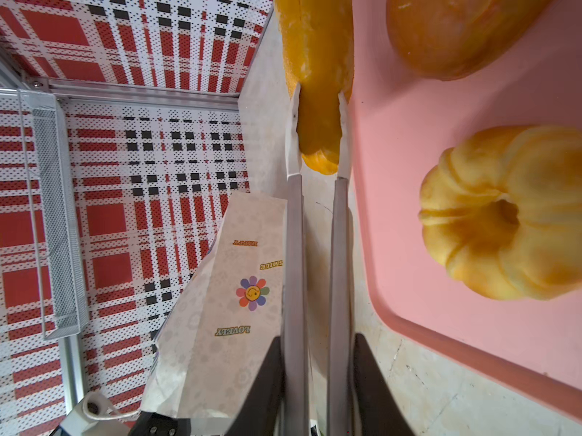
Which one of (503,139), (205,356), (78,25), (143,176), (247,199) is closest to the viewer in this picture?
(503,139)

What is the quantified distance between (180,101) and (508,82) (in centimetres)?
74.6

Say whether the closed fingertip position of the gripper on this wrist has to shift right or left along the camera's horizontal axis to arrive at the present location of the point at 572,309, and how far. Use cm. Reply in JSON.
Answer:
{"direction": "right", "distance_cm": 14.3}

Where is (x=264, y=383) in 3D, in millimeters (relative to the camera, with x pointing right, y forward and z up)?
(-7, 65, -40)

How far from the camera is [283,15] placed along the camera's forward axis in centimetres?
11.3

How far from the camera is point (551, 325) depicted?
12.7 centimetres

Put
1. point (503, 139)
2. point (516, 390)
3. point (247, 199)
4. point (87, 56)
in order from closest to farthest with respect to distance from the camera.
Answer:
point (503, 139) → point (516, 390) → point (247, 199) → point (87, 56)

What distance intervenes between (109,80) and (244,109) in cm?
31.6

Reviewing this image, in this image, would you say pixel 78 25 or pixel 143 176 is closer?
pixel 78 25

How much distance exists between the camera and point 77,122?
623 millimetres

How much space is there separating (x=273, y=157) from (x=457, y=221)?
1.341 ft

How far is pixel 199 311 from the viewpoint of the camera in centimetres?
28.4

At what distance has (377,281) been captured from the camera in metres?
0.254

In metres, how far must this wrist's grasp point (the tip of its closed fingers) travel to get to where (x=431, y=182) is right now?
0.114

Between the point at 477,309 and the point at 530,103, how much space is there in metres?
0.128

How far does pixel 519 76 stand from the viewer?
12.6 cm

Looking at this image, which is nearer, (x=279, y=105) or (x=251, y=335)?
(x=251, y=335)

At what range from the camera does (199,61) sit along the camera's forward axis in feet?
1.967

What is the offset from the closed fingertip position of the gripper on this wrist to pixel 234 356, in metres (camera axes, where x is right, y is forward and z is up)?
(-0.066, 0.168, -0.086)

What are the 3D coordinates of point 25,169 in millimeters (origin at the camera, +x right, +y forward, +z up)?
(-560, 573, 98)

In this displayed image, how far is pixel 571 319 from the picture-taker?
0.389 feet

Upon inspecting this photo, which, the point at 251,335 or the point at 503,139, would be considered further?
the point at 251,335

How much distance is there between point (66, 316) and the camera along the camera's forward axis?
559 mm

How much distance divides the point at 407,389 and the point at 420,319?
0.082m

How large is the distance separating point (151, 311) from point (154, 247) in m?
0.148

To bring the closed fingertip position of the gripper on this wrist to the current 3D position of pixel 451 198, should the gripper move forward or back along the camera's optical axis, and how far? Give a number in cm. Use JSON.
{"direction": "forward", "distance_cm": 3.8}

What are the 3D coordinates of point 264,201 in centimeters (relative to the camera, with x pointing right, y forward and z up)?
(-3.9, 38.9, 2.5)
